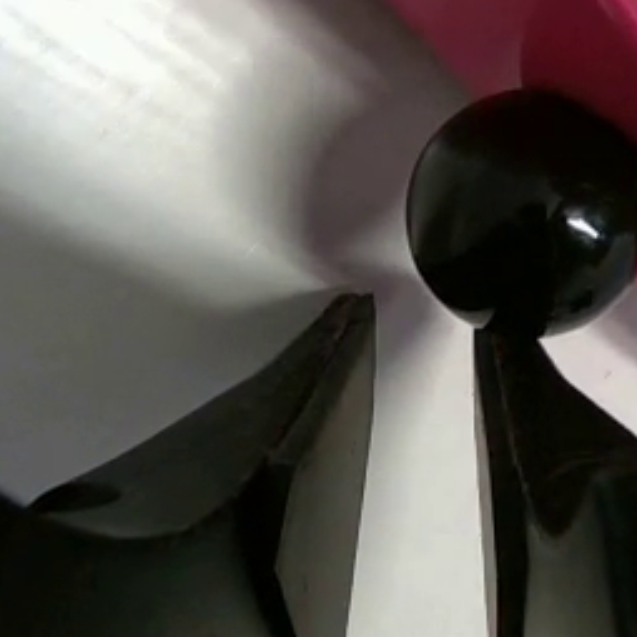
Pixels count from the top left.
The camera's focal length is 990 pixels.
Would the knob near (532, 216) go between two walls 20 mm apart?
No
